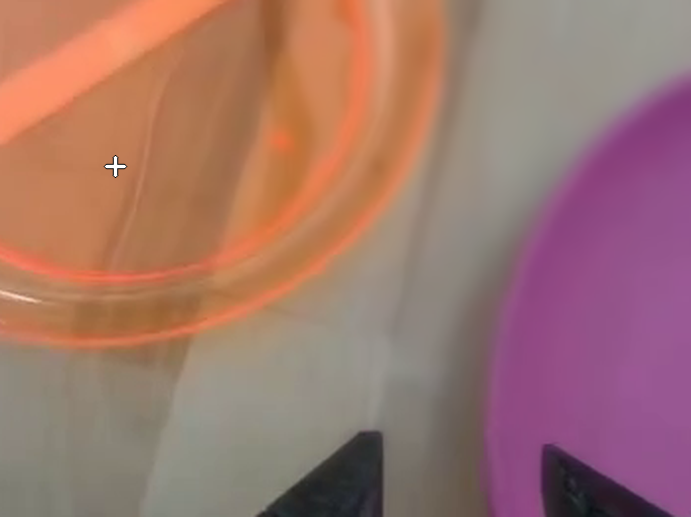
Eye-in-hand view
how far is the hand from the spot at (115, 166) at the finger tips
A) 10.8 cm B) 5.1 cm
A
